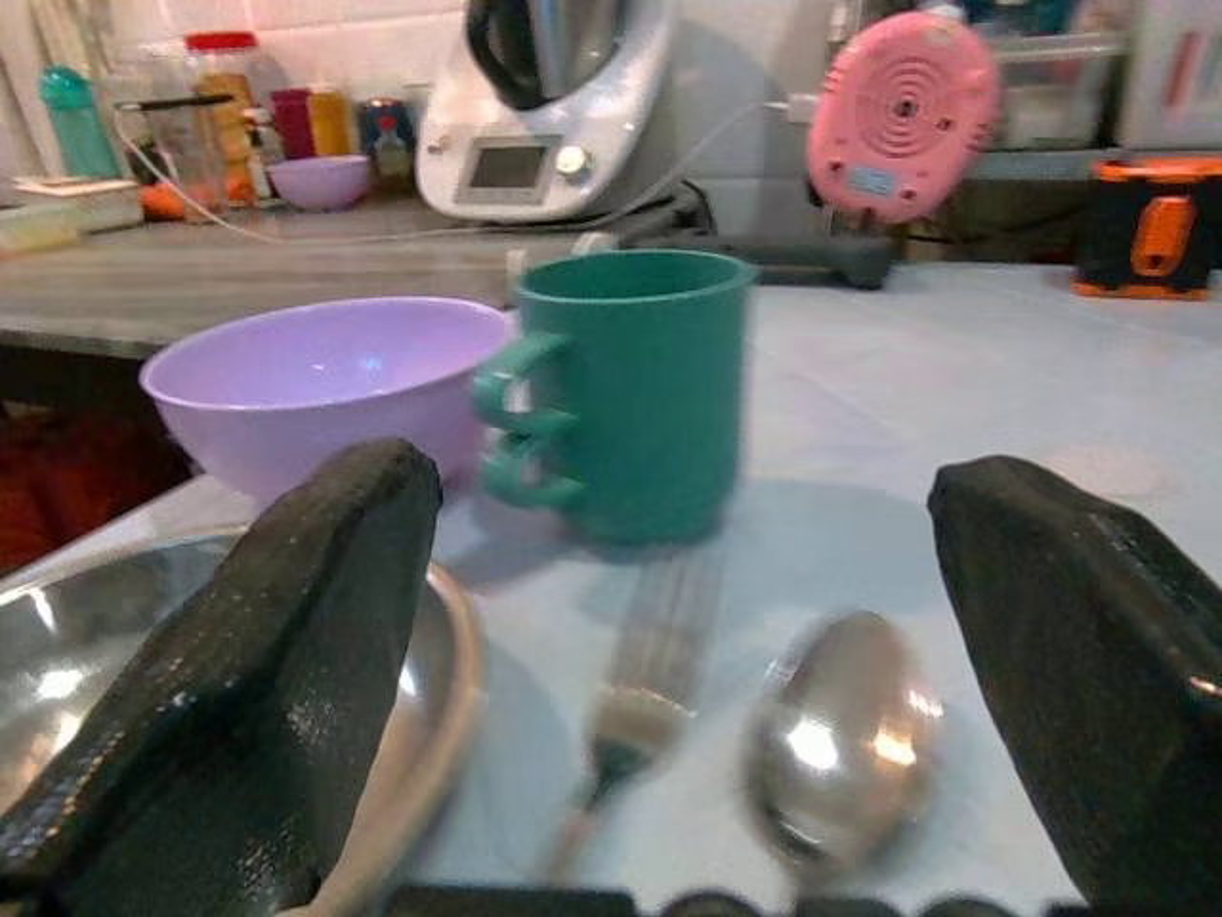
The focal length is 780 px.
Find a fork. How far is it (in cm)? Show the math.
Pixel: (646, 696)
Edges: (597, 704), (680, 732)
Size in the image = √((680 - 597)² + (732 - 704)²) = 88 px
Actual size ≈ 2.3 cm
Depth = focal length · actual size / size in the image = 780 · 2.3 / 88 = 20.4 cm
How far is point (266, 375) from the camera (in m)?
0.34
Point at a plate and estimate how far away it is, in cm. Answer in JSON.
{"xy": [73, 621], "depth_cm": 22.0}
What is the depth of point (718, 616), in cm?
24.0
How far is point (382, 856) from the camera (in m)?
0.14
